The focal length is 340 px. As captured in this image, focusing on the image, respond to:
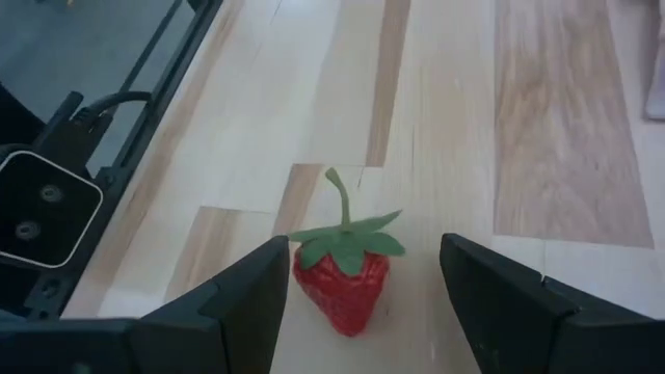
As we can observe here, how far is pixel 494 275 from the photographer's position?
7.6 centimetres

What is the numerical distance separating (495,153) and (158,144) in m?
0.178

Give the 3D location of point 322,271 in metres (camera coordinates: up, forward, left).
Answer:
(-0.023, 0.094, 0.003)

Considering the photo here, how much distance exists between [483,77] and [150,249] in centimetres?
17.7

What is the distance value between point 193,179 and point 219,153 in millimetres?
19

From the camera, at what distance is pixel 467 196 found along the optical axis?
13.0cm

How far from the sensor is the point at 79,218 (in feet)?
0.528

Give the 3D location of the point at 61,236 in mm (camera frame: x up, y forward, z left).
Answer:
(-22, 154, 126)

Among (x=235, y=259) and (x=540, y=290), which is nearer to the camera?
(x=540, y=290)

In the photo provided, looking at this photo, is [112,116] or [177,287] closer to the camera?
[177,287]

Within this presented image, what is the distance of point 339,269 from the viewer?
0.305 feet

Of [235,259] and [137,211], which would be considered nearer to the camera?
[235,259]

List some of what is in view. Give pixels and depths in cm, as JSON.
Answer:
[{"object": "red toy strawberry", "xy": [343, 291], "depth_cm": 9.5}]

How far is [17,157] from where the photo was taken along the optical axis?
140 mm

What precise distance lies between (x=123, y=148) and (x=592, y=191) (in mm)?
235

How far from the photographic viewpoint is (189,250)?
0.508 feet

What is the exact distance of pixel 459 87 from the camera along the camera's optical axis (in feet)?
0.508

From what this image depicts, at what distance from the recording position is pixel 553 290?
6.7 centimetres
